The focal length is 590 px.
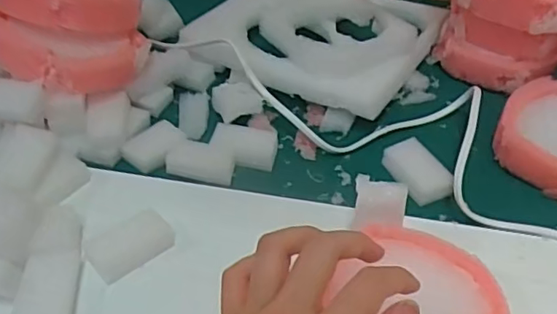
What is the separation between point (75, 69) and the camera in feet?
1.315

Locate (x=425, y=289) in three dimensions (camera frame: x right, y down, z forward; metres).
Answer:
(0.077, 0.069, 0.306)

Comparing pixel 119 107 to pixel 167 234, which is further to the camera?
pixel 119 107

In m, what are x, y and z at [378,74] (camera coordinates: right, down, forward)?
(0.075, -0.062, 0.443)

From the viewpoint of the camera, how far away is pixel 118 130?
16.11 inches

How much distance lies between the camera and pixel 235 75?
0.470 meters

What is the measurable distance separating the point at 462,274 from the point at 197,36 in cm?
29.3

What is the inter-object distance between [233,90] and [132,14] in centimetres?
9.3

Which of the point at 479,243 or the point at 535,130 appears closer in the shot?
the point at 479,243

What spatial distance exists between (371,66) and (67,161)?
0.230 metres

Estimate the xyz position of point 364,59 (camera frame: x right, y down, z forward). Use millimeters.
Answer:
(66, -75, 450)

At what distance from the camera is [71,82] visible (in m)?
0.399

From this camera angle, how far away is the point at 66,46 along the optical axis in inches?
15.57

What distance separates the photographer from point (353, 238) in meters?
0.263

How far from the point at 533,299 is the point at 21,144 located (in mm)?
332

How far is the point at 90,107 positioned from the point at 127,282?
0.444ft

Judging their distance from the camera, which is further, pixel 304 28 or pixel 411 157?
pixel 304 28

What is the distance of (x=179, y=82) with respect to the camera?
0.469 metres

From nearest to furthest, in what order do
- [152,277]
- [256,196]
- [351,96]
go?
[152,277] → [256,196] → [351,96]

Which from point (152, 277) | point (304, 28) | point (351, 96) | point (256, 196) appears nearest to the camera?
point (152, 277)

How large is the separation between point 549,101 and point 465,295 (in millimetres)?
212

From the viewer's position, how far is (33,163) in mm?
377

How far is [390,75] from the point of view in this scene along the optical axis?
0.447m
